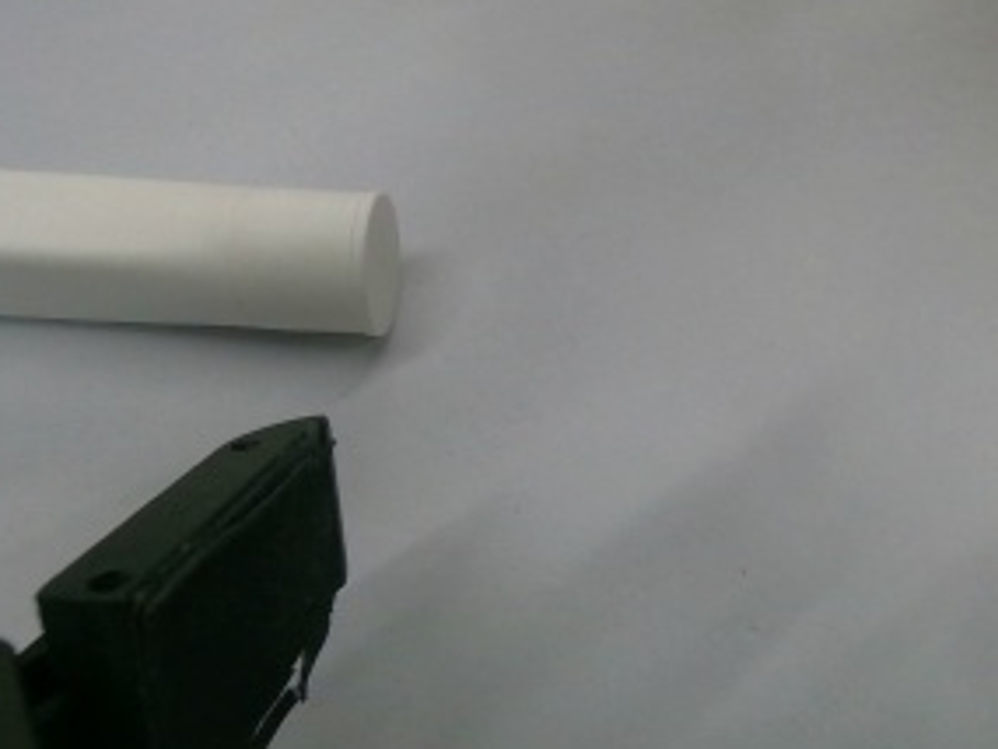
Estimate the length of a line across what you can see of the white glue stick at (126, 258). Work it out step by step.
True size: about 2.4 cm
Opposite edges: (123, 323), (130, 180)
Size in the image = sqrt((130 - 123)^2 + (323 - 180)^2) = 143 px
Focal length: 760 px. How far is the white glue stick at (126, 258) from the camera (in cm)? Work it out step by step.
Depth = focal length * true size / size in the image = 760 * 2.4 / 143 = 12.8 cm
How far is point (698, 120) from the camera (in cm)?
17.4
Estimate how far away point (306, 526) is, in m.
0.08
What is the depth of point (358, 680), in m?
0.11
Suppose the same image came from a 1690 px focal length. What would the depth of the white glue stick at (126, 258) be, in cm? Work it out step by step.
Depth = focal length * true size / size in the image = 1690 * 2.4 / 143 = 28.4 cm
